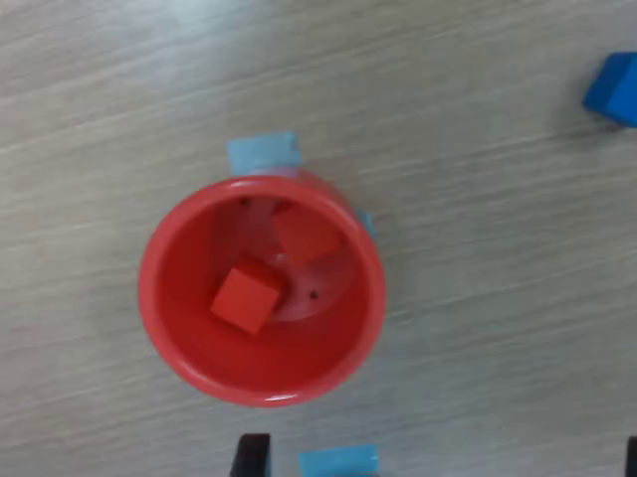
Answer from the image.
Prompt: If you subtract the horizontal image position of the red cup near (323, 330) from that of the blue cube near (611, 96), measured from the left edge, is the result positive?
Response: yes

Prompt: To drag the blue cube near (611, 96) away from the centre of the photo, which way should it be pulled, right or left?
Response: right

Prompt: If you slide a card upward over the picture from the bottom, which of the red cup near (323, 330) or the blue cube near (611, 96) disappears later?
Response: the blue cube

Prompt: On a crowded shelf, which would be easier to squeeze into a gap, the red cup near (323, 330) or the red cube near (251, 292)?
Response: the red cube

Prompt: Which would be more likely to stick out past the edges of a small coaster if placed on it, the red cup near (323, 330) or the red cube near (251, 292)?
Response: the red cup

